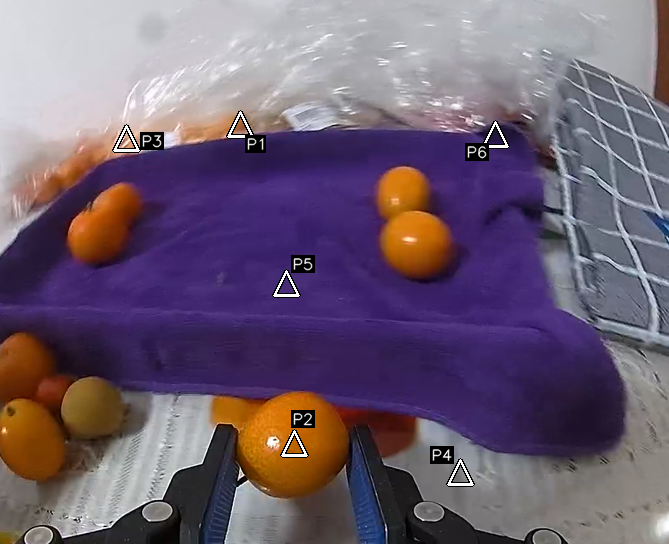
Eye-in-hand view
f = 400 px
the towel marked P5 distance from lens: 8.0 in.
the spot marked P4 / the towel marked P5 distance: 4.9 in.
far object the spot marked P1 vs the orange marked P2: The spot marked P1.
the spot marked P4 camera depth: 4.8 in.
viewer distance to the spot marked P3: 15.2 in.
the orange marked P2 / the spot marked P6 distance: 10.7 in.
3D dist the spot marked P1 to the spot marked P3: 5.5 in.
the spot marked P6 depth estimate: 10.9 in.
